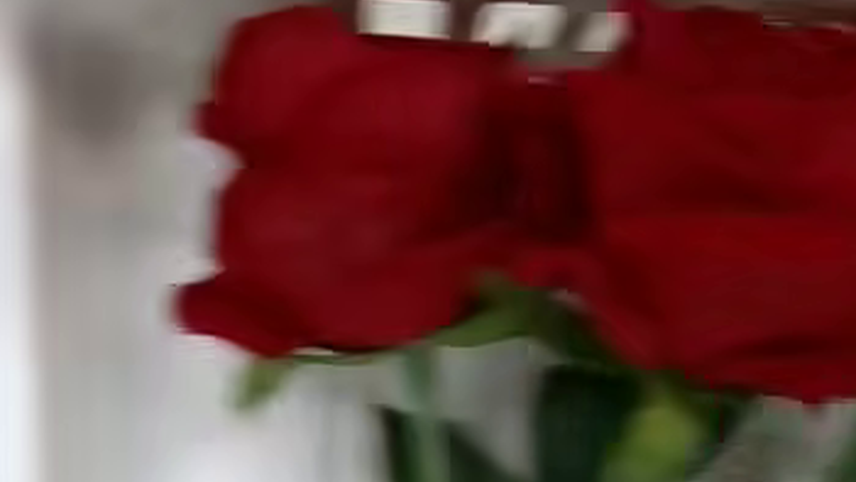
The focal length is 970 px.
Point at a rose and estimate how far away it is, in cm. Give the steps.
Pixel: (348, 194)
Opposite edges: (355, 348), (390, 37)
Apparent span = sqrt((390 - 355)**2 + (348 - 37)**2) = 313 px
True span ~ 5.8 cm
Distance from the camera = focal length * true span / apparent span = 970 * 5.8 / 313 = 18.0 cm
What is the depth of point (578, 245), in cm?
16.9
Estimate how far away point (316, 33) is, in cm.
17.1
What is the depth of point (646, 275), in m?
0.160
